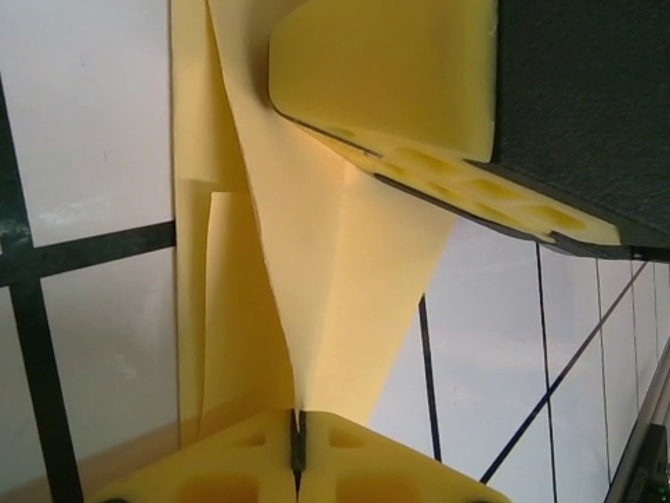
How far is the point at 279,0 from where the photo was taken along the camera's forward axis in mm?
98

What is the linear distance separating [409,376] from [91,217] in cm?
9.6

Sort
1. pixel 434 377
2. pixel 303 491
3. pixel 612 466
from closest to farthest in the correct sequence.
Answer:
pixel 303 491 < pixel 434 377 < pixel 612 466

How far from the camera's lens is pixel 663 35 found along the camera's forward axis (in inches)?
2.83

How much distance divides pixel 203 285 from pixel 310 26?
0.146ft

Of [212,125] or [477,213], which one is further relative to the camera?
[477,213]

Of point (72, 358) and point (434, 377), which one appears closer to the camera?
point (72, 358)

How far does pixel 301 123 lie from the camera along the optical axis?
94 mm

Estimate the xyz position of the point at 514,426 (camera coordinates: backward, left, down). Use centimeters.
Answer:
(-20.6, -6.5, 6.4)

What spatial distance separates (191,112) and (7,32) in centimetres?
2.9

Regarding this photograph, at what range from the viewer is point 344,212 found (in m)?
0.12

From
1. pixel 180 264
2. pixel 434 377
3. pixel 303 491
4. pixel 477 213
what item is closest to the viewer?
pixel 303 491

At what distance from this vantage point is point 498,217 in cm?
11.8

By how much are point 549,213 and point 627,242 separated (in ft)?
0.04

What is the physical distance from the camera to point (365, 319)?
12.5 centimetres

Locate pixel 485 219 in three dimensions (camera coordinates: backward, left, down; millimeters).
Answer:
(-126, -34, -7)

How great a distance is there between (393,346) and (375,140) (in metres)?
0.06

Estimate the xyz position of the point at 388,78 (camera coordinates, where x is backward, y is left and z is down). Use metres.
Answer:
(-0.077, -0.007, -0.024)

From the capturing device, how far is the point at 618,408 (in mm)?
356

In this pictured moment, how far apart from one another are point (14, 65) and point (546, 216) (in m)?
0.08

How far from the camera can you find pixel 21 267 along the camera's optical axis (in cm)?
6.5

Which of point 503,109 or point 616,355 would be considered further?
point 616,355

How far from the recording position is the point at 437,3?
2.85 inches
